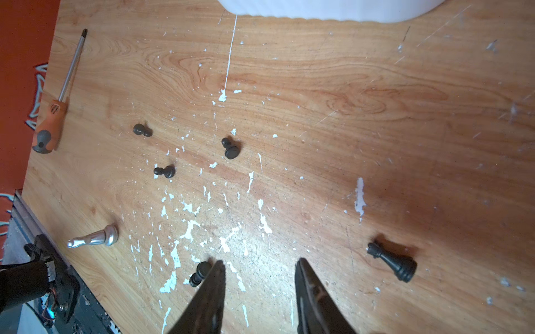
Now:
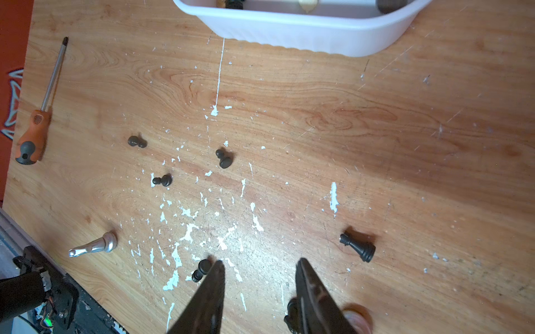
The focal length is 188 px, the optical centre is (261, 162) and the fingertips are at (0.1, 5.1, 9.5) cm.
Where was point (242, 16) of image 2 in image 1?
out of view
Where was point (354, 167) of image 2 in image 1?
[387, 159]
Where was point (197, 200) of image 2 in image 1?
[199, 194]
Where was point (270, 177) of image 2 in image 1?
[282, 170]
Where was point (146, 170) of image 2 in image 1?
[150, 160]
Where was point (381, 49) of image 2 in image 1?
[426, 11]
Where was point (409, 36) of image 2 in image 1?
out of view
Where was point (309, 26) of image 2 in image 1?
out of view
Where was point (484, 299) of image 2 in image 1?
out of view
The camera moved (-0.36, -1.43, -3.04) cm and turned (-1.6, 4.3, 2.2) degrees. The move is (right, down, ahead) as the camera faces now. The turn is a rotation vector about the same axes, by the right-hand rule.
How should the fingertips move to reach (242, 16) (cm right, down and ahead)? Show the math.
Match in image 1: out of view, so can't triangulate
Depth ≈ 16.0 cm
Right of the camera ≈ -1.6 cm
Down from the camera ≈ -11.7 cm
Offset = (right, down, depth) - fingertips = (-1.6, -11.7, 16.0) - (0.1, 5.1, 9.5) = (-1.7, -16.8, 6.5) cm
Would closing now pinch that exact spot? no
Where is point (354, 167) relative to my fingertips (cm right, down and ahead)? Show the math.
Match in image 1: (387, 159)
Lens distortion: small
With the camera's turn undone = (387, 159) rotated by (1.6, -4.3, -2.2) degrees = (367, 150)
Parallax in y = 150 - 167 = -17 px
Pixels from centre = 150 - 162 = -12 px
Depth = (focal length * move down - pixels from centre * move ahead) / parallax = (188 * (-1.43) - (-12) * (-3.04)) / (-17) = (-268.84 - 36.48) / (-17) = -305.32 / (-17) = 18.0 cm
Right of the camera = (x - centre x) * depth / focal length = (354 - 261) * 18.0 / 188 = 8.9 cm
Down from the camera = (y - centre y) * depth / focal length = (167 - 162) * 18.0 / 188 = 0.5 cm
Offset = (right, down, depth) - fingertips = (8.9, 0.5, 18.0) - (0.1, 5.1, 9.5) = (8.8, -4.6, 8.5) cm
Would closing now pinch that exact spot? no
